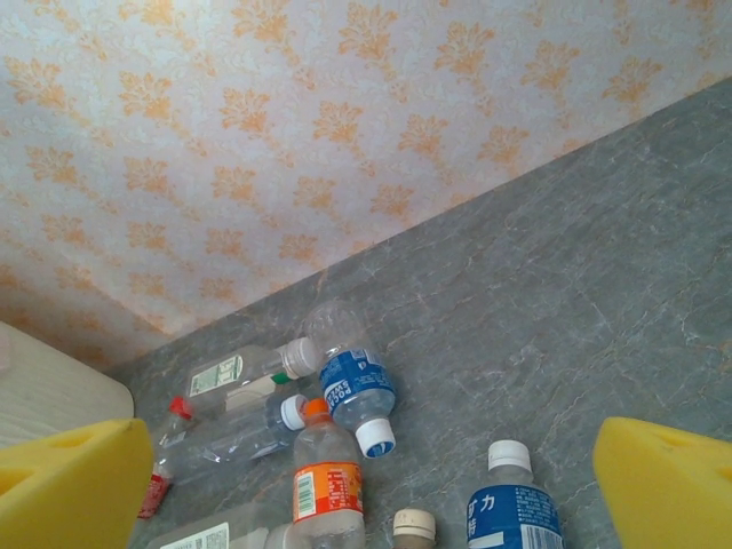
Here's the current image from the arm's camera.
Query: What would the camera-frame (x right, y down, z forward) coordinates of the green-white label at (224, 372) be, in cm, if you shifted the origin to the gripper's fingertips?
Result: (-16.2, 7.8, 40.2)
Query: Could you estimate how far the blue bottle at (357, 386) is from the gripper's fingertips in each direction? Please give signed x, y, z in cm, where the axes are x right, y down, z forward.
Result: (-1.2, 6.6, 29.9)
